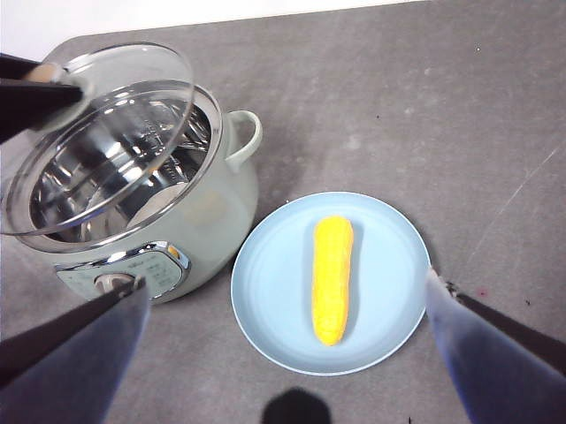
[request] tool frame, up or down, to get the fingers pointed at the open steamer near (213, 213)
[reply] Move down.
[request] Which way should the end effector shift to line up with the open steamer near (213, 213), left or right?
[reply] Left, that's it.
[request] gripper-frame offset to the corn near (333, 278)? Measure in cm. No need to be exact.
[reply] Shift 4 centimetres to the right, 12 centimetres down and 21 centimetres forward.
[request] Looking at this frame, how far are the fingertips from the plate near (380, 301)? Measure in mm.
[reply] Approximately 275 millimetres.
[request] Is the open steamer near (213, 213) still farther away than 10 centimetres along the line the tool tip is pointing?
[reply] Yes.
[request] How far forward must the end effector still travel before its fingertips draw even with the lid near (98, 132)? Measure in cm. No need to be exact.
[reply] Roughly 37 centimetres.
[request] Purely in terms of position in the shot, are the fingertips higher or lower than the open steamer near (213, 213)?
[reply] The fingertips are lower in the shot.
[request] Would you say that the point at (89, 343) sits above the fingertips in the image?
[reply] No.
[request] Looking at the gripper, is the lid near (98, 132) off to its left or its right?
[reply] It's left for the lid near (98, 132).
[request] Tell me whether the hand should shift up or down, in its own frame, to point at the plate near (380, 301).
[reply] Move the gripper down.
